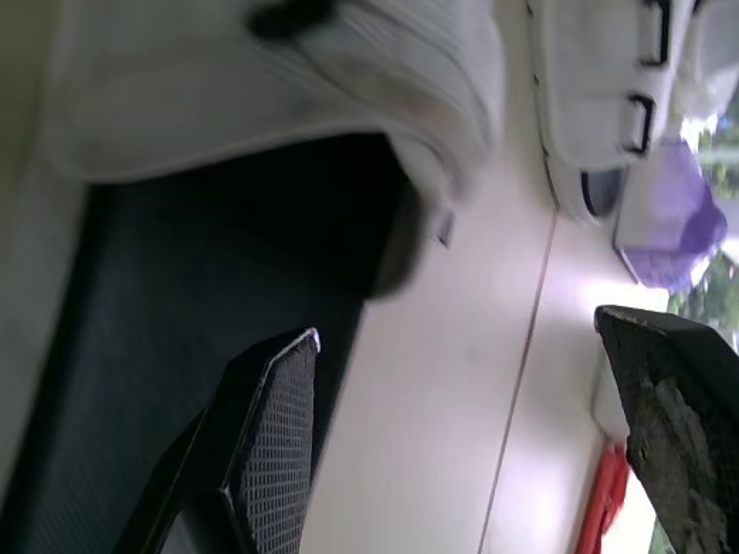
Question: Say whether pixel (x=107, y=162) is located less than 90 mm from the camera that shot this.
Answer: no

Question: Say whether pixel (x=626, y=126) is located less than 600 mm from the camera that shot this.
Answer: yes

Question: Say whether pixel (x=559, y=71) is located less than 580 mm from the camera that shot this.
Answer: yes

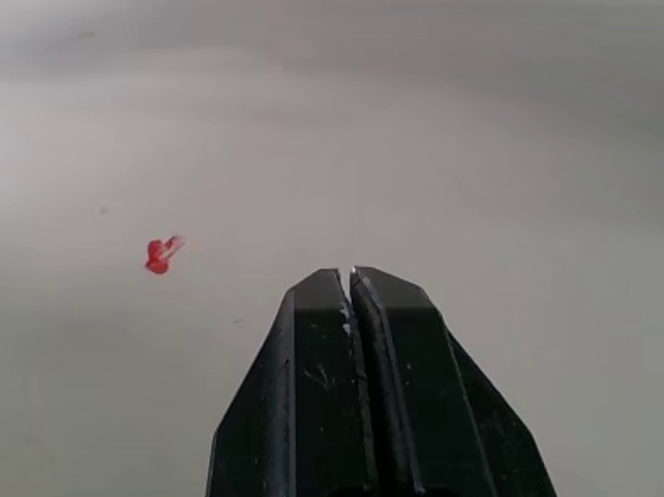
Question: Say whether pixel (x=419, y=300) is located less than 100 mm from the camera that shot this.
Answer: yes

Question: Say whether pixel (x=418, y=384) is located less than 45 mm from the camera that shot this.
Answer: no

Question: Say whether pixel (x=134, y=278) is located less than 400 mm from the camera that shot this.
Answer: yes

